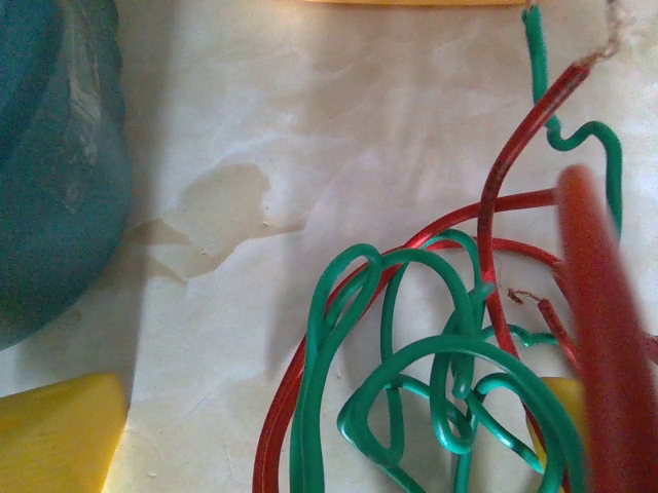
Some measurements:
Find the depth of the surface at (648, 333). Report lengths in inches. A rough figure will do.

4 inches

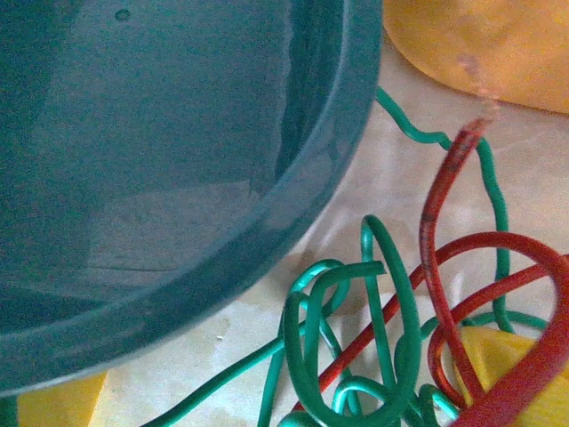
Find the depth of the surface at (116, 114). Report lengths in inches. A rough figure will do.

5 inches

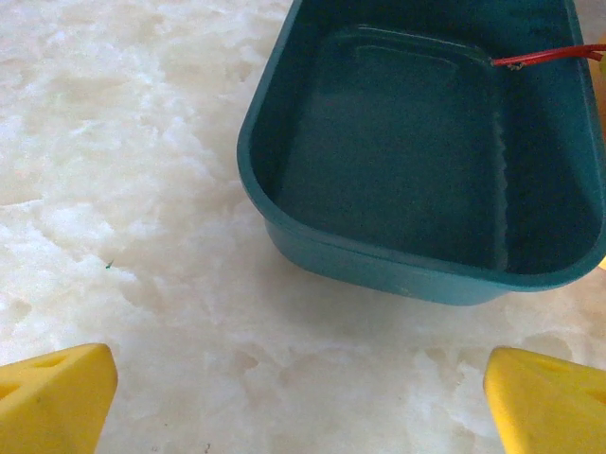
Find the depth of the surface at (294, 289). Report lengths in inches. A rough figure will do.

8 inches

